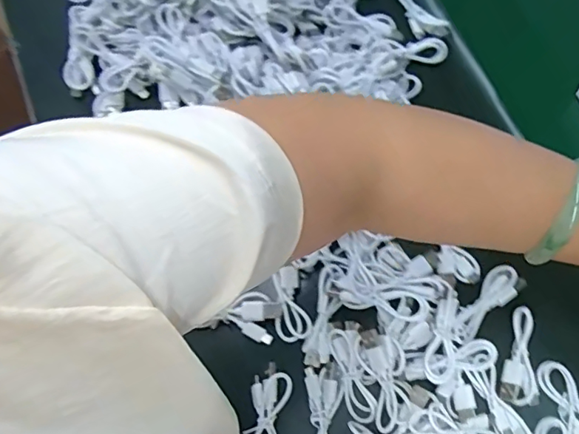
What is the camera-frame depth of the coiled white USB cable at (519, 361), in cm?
37.0
